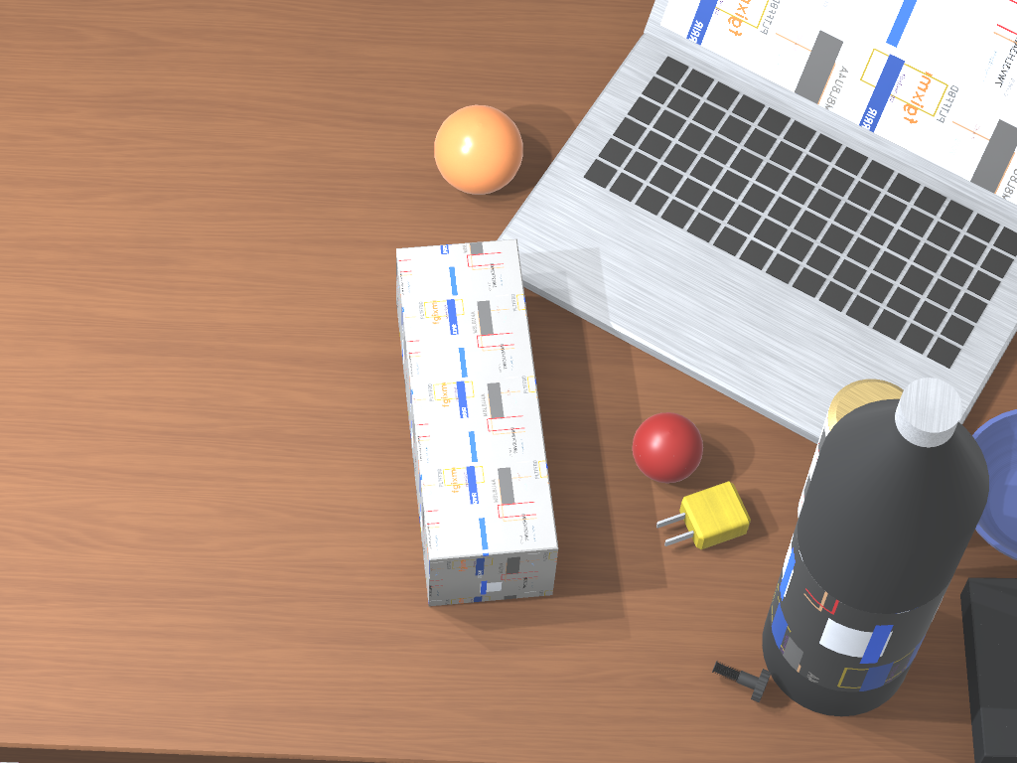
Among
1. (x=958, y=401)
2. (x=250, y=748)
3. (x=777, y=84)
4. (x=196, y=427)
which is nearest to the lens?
(x=958, y=401)

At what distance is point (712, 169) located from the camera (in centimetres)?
165.2

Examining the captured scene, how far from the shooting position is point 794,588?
140.2cm

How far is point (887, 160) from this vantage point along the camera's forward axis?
166.1 centimetres

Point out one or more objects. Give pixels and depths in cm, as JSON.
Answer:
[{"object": "ball", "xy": [478, 149], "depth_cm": 160.6}, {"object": "bolt", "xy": [745, 679], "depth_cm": 148.9}]

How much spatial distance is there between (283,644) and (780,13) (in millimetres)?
519

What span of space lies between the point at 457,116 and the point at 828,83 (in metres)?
0.244

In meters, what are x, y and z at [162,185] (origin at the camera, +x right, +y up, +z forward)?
(-0.222, 0.126, 1.647)

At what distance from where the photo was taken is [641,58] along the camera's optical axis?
1.692 meters

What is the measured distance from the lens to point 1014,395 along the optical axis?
5.241ft

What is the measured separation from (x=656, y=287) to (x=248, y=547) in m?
0.305

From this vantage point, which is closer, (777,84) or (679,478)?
(679,478)

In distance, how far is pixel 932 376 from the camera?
158.8cm

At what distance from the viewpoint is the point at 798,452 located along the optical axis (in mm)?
1574

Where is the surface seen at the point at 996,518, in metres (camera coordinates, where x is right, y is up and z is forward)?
(0.296, -0.083, 1.553)

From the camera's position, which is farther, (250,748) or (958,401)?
(250,748)

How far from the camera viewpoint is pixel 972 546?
154.8 centimetres

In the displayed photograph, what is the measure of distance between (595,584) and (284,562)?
0.186 m
